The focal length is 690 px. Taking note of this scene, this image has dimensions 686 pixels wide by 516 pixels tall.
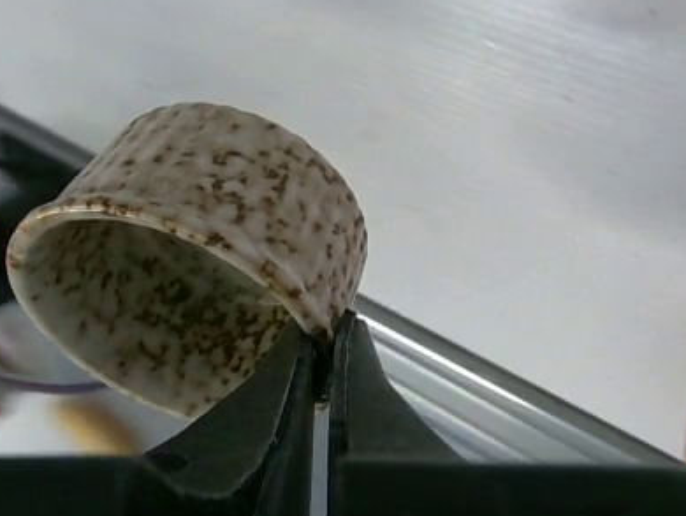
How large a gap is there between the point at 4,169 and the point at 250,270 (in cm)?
55.2

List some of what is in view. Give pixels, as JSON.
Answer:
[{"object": "cup", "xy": [199, 247]}]

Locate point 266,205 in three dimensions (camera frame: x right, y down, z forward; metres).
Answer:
(-0.014, -0.010, 0.131)

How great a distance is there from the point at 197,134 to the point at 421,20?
15.1 centimetres

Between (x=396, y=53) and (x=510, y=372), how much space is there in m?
0.17

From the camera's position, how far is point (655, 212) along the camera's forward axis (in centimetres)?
24.4

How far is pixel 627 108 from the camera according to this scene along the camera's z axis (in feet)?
0.75

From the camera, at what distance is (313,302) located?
0.13 meters

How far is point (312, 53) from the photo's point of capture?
0.30 meters

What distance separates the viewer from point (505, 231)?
0.29 meters

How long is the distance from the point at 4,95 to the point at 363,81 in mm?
369

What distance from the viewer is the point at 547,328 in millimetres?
313

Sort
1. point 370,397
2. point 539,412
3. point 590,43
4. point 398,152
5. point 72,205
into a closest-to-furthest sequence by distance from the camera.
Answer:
1. point 370,397
2. point 72,205
3. point 590,43
4. point 398,152
5. point 539,412

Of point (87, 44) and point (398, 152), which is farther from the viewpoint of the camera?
point (87, 44)

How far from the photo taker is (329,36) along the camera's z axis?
292 mm

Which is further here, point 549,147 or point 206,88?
point 206,88

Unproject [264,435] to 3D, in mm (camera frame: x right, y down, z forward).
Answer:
(-9, 21, 82)

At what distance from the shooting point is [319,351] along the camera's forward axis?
0.12 metres
